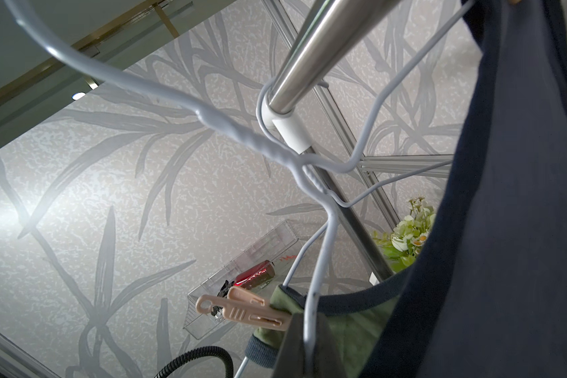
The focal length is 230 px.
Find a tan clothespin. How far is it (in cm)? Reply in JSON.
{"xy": [250, 311], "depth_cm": 17.8}
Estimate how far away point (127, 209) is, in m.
0.590
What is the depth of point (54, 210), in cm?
54.8
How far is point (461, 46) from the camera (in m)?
0.310
